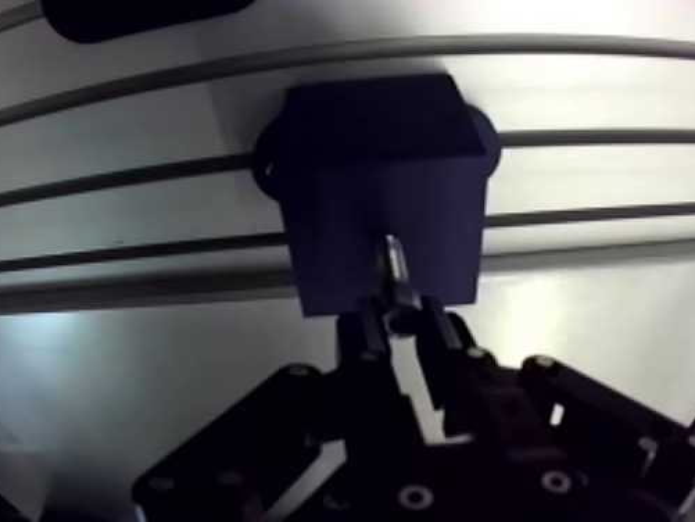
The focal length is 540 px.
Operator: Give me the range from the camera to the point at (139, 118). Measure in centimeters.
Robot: 23.7 centimeters
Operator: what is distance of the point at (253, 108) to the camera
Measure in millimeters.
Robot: 238 millimeters
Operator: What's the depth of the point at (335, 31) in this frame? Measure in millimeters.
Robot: 214 millimeters
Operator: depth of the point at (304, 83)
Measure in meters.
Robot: 0.230 meters
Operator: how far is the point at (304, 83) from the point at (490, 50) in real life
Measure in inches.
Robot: 3.4 inches
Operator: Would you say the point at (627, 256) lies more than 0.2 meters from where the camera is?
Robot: yes
